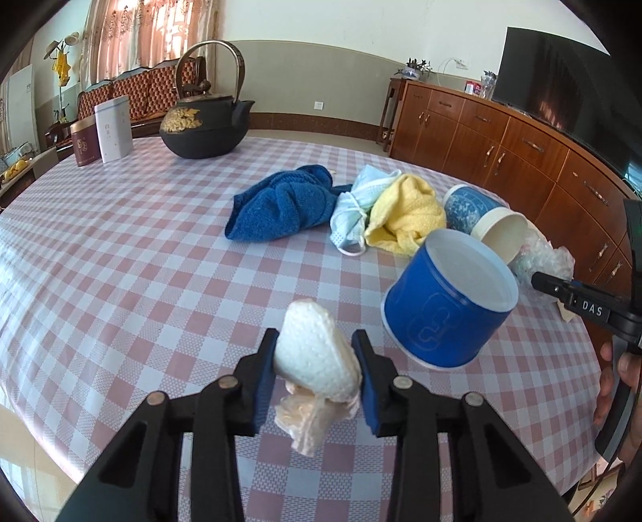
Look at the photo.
Question: Estimate the true distance between the surface at [382, 435] and the crumpled white tissue at [317, 361].
Answer: 3.8 centimetres

Question: Give me the depth of the black iron teapot at [205, 125].
Answer: 26.4 centimetres

Question: Quick check: how far is the surface at [207, 283] from the blue towel at [281, 205]?
Answer: 7.5 centimetres

Question: Say the depth of the surface at [214, 335].
Answer: 12.8 centimetres

Question: the depth at the crumpled white tissue at [317, 361]?
Answer: 9.0 centimetres

Question: depth of the upside-down blue paper cup at [447, 305]
Answer: 10.8 centimetres

Question: Need depth of the disposable face mask at [357, 213] from the camera.
Answer: 18.4 centimetres

Question: Compute the depth of the yellow towel at [405, 213] in camera coordinates.
Answer: 17.6 centimetres

